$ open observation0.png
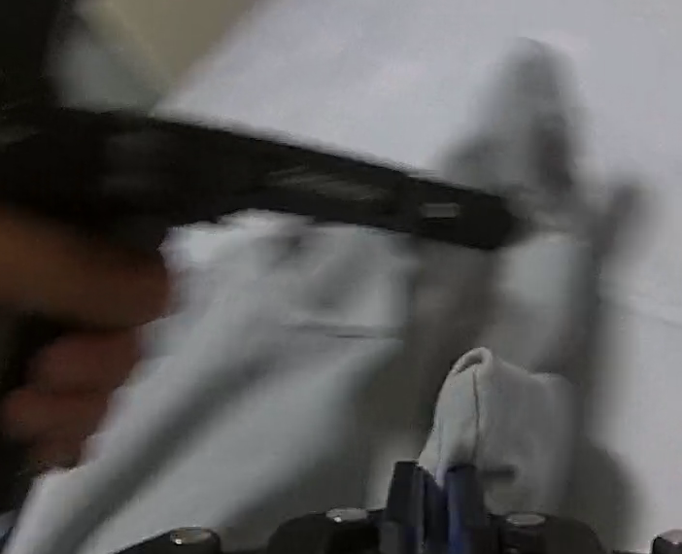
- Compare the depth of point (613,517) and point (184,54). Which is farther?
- point (184,54)
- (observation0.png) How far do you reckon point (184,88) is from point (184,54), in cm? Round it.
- about 97 cm
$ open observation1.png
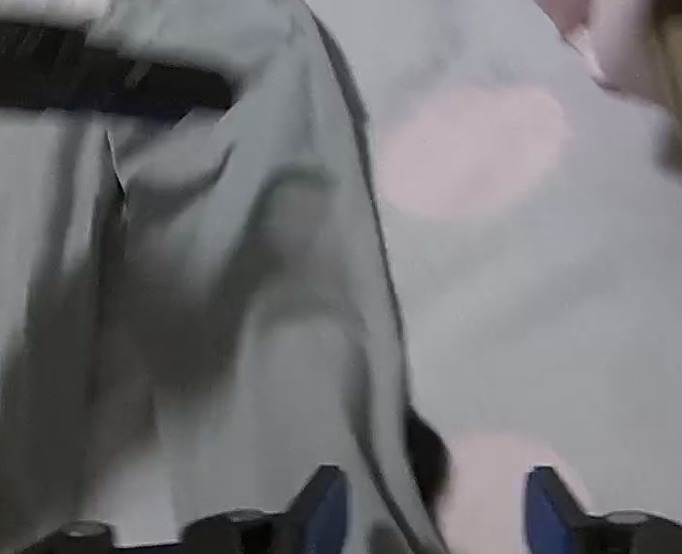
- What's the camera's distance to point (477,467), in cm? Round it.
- about 20 cm
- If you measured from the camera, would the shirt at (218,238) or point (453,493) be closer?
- point (453,493)
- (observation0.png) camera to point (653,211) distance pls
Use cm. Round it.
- about 28 cm
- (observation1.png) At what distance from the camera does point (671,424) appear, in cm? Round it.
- about 18 cm
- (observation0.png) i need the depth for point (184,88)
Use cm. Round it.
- about 139 cm
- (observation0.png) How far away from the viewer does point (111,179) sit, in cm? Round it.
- about 17 cm
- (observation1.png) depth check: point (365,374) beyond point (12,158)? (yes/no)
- no
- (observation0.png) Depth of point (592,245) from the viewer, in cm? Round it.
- about 29 cm
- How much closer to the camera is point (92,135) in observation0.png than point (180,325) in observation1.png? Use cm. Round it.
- 11 cm
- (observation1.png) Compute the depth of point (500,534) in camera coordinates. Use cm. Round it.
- about 18 cm
